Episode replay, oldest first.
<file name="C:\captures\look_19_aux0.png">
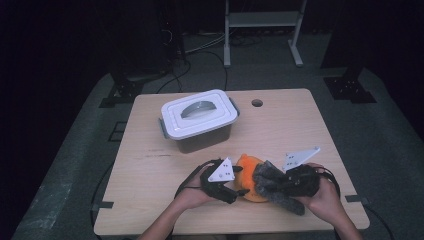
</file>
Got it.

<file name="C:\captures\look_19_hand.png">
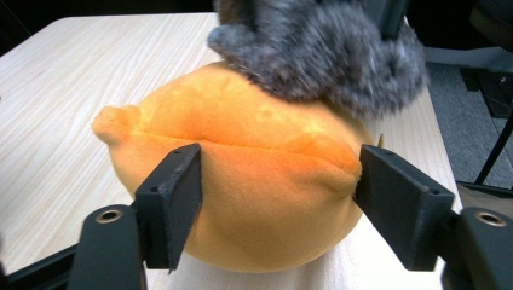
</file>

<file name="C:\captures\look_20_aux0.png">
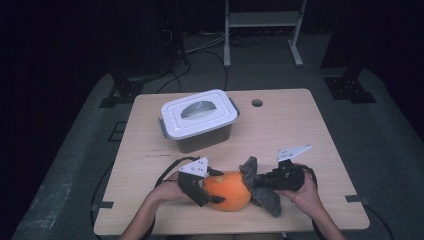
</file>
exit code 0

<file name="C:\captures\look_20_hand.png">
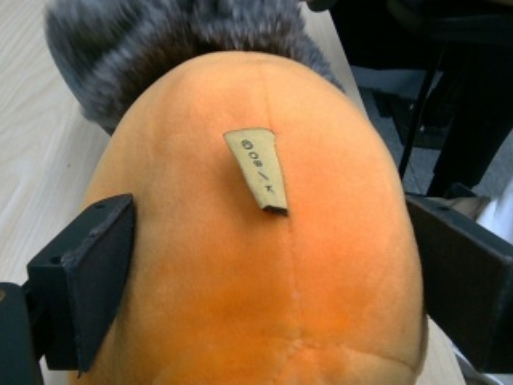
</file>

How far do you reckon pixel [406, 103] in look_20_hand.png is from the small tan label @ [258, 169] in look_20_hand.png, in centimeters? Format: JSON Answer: {"result_cm": 161.6}
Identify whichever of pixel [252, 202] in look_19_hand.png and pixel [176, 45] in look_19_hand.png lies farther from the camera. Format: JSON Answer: {"result": "pixel [176, 45] in look_19_hand.png"}
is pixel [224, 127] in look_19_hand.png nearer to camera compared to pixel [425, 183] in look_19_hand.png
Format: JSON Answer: {"result": false}
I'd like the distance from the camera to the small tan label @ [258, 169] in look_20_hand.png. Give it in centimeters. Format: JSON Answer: {"result_cm": 7.1}
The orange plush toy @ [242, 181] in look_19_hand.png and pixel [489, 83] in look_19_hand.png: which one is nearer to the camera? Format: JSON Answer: {"result": "orange plush toy @ [242, 181] in look_19_hand.png"}
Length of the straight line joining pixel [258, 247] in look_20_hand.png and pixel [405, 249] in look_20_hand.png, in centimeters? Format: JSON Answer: {"result_cm": 3.1}
